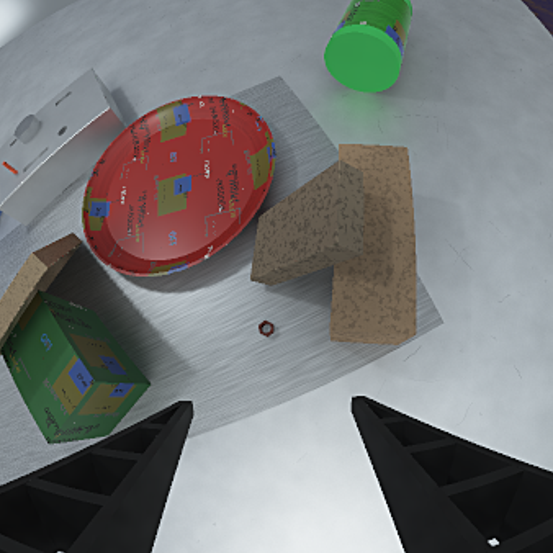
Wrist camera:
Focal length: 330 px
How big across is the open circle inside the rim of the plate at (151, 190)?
18 cm.

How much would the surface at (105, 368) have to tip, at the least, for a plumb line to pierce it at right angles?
90 deg.

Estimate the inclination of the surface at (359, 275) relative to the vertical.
90 deg.

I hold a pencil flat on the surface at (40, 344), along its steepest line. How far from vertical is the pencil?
90 deg.

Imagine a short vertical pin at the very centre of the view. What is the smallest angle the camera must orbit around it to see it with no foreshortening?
70 deg.

